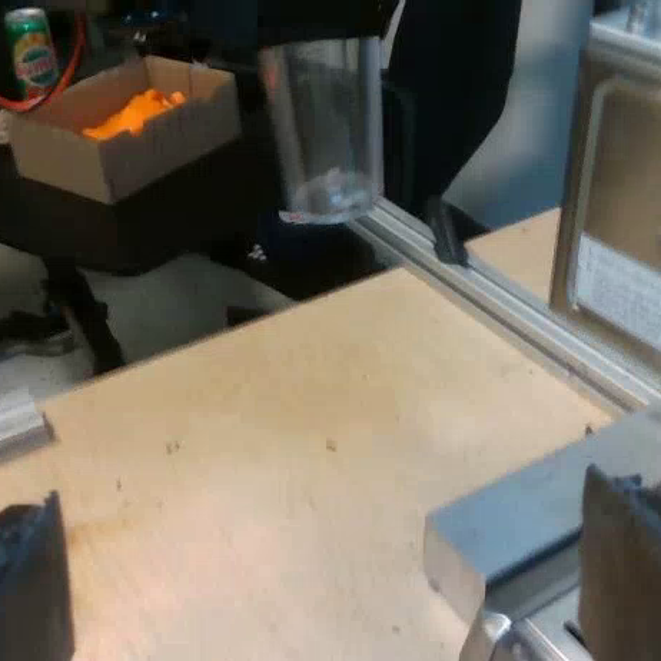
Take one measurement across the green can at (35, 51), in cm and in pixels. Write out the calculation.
Actual span: about 5.5 cm
Endpoints: (11, 56), (53, 48)
Span in pixels = sqrt((53 - 11)^2 + (56 - 48)^2) = 43 px
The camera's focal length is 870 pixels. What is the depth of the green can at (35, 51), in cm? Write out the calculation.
Distance from the camera = focal length * actual span / span in pixels = 870 * 5.5 / 43 = 111.3 cm
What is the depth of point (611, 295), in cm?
27.7
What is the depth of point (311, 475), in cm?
56.1
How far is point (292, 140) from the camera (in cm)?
35.0
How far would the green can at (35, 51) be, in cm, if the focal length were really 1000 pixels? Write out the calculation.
Distance from the camera = focal length * actual span / span in pixels = 1000 * 5.5 / 43 = 127.9 cm
